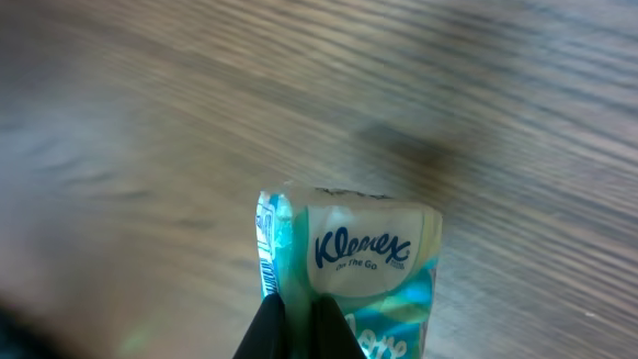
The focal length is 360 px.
Q1. 15 inches: is the spot at pixel (16, 67) farther than that from the camera?
A1. no

Q2. How far does the camera sit from the spot at pixel (317, 103)?
A2. 6.4 inches

Q3. is the spot at pixel (29, 293) nearer to camera compared to the spot at pixel (323, 197)
A3. no

